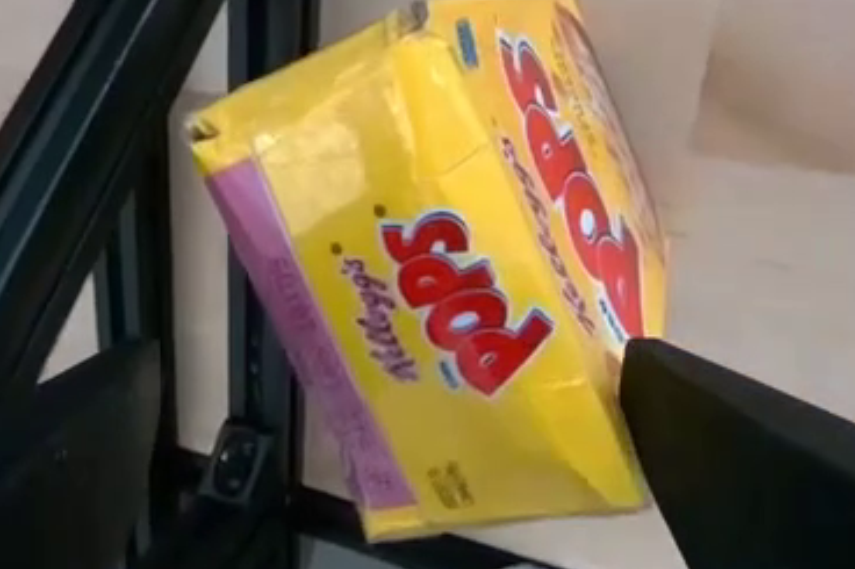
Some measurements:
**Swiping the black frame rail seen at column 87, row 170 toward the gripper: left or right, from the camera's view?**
right

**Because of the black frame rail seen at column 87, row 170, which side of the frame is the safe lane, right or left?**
right

